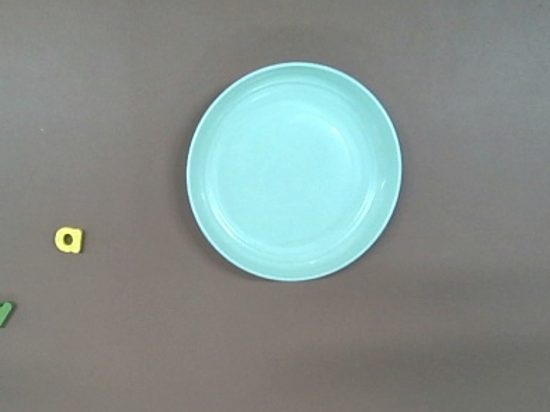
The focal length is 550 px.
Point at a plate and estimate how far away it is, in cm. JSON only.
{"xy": [295, 150], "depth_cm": 51.6}
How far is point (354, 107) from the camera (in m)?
0.498
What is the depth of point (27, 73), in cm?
50.4
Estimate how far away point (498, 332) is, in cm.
56.1
